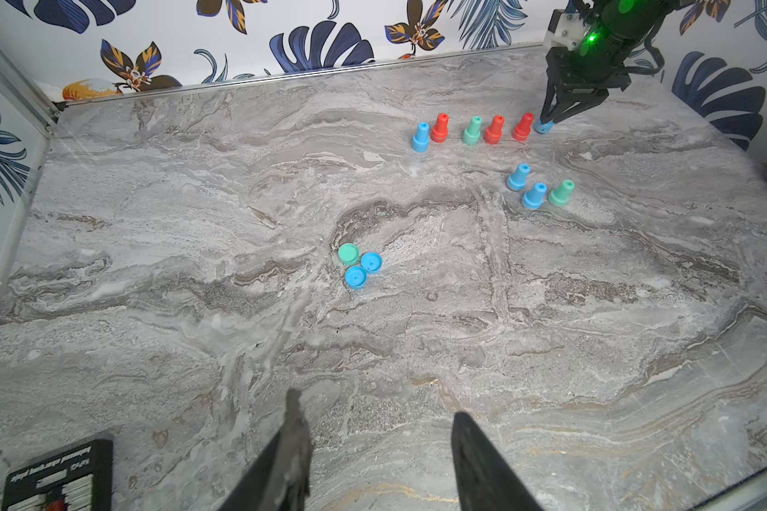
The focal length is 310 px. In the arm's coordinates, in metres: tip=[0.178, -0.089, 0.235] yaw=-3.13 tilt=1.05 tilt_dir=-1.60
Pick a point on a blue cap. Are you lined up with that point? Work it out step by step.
Blue cap: pixel (370, 262)
Where the gripper would land if lowered vertically: (363, 456)
Gap right in the image ~ 0.002 m
Gap up in the image ~ 0.193 m
Image right, in the arm's axes = (cos(yaw), sin(yaw)) = (cos(-3.13), sin(-3.13)) = (-1.000, -0.012)
Image up, in the arm's axes = (-sin(yaw), cos(yaw)) = (0.012, -1.000)
Move = gap right * image right + gap up * image up = 0.002 * (-1.000, -0.012) + 0.193 * (0.012, -1.000) = (0.000, -0.193) m
Goal = tip + move = (0.178, -0.089) + (0.000, -0.193) = (0.178, -0.282) m
Length of the move = sqrt(0.000**2 + (-0.193)**2) = 0.193 m
Lined up (within 0.02 m)? 0.193 >= 0.02, so no
